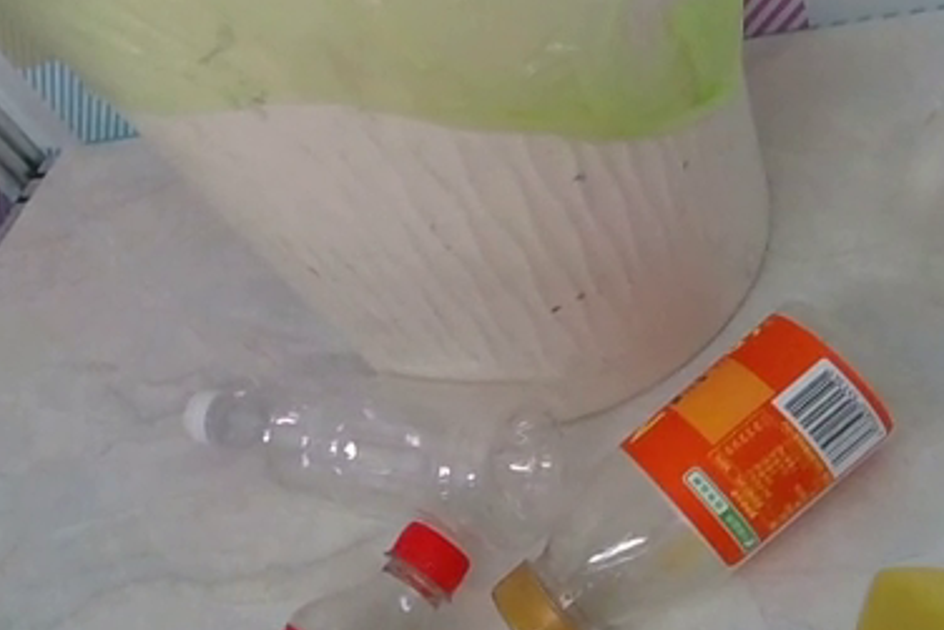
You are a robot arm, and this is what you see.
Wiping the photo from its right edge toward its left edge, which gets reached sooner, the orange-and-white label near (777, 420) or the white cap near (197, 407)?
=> the orange-and-white label
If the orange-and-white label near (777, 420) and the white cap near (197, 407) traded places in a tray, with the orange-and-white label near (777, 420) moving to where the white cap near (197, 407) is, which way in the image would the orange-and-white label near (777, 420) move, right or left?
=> left
